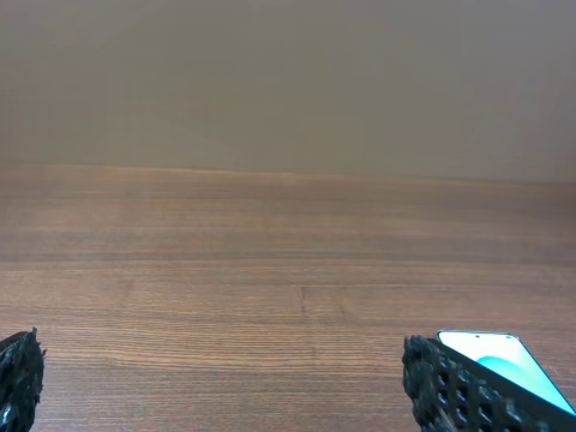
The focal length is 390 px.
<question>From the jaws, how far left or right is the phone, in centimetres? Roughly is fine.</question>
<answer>I'd say 22cm to the right.</answer>
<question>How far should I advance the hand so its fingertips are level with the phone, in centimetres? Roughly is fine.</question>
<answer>Something like 17cm.</answer>
